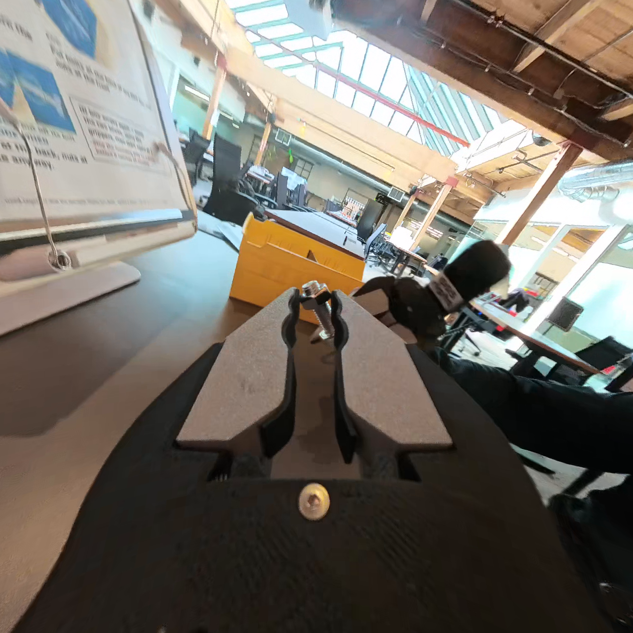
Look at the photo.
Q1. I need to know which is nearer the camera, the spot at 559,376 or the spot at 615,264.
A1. The spot at 559,376, I think.

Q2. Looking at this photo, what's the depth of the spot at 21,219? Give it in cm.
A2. That's 15.0 cm.

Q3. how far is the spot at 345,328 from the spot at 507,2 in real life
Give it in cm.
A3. It comes to 461.8 cm.

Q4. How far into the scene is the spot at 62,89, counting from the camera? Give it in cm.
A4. 18.6 cm.

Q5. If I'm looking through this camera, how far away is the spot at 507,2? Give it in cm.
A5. Depth: 274.2 cm.

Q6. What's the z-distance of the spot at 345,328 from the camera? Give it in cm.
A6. That's 10.2 cm.

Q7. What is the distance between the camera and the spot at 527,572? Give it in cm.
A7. Around 4.2 cm.

